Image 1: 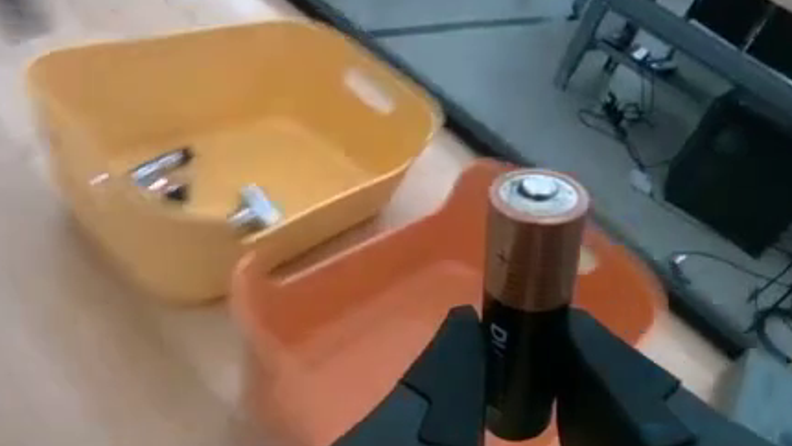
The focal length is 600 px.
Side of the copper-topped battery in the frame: right.
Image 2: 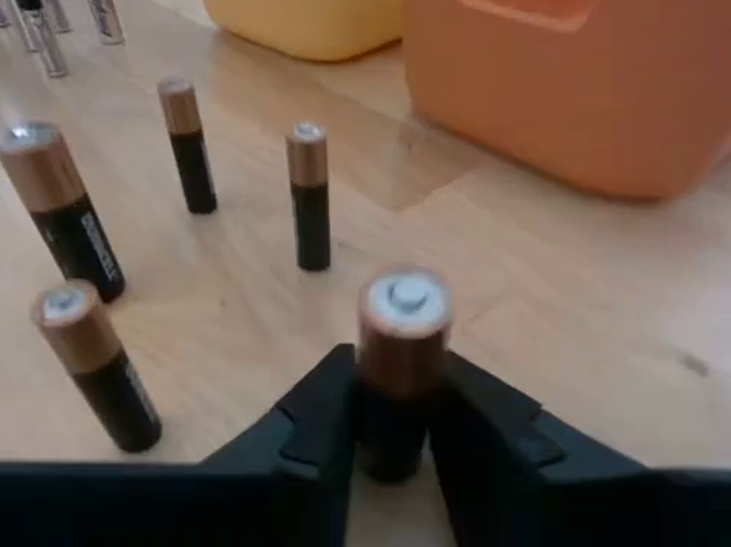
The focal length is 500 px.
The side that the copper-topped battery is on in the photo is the left.
